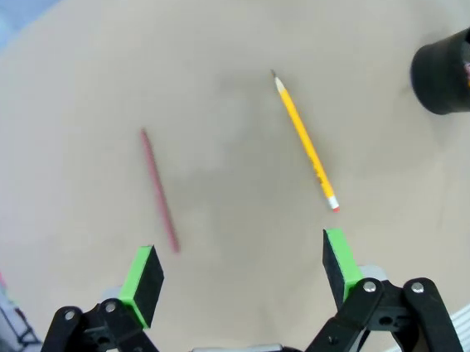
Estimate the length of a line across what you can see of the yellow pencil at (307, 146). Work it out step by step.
True size ≈ 15.7 cm
Opposite edges: (275, 74), (337, 211)
Size in the image = √((337 - 275)² + (211 - 74)²) = 150 px
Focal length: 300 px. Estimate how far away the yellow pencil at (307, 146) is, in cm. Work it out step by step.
Depth = focal length · true size / size in the image = 300 · 15.7 / 150 = 31.4 cm
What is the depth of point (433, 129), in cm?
28.9
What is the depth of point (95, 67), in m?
0.310
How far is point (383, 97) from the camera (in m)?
0.291
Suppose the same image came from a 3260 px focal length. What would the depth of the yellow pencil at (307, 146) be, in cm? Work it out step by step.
Depth = focal length · true size / size in the image = 3260 · 15.7 / 150 = 341.2 cm
